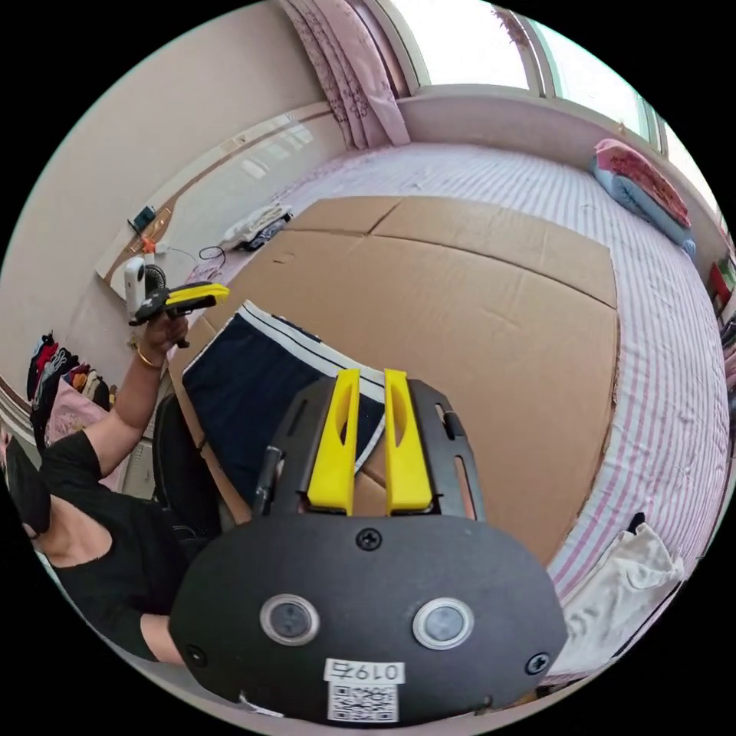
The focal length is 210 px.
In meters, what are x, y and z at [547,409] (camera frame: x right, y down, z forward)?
(0.493, 0.094, 0.472)

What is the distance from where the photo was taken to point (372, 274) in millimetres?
902

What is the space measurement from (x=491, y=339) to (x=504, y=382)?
151 millimetres

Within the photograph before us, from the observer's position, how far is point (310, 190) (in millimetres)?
1848

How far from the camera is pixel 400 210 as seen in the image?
1.096 metres

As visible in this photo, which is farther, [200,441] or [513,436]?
[200,441]

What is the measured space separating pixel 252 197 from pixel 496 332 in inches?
123.89

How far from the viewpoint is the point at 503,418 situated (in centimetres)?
50.8

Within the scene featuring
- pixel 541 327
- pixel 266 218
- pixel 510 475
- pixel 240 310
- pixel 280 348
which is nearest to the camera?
pixel 510 475

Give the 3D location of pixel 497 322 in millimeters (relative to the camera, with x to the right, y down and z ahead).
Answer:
(420, -177, 626)

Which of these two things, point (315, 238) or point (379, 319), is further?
point (315, 238)

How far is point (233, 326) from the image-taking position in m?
1.017

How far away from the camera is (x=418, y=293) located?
77.3cm

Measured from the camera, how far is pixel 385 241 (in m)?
0.984

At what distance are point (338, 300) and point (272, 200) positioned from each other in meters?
2.573

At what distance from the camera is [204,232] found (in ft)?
5.623

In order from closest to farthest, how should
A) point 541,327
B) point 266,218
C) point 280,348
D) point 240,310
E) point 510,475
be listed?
point 510,475
point 541,327
point 280,348
point 240,310
point 266,218

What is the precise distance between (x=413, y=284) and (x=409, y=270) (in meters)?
0.099

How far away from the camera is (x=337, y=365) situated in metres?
0.670

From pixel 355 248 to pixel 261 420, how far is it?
3.156ft

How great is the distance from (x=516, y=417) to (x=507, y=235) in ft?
2.832

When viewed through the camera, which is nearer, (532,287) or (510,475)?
(510,475)

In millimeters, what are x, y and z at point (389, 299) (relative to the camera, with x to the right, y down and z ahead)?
(75, -299, 805)
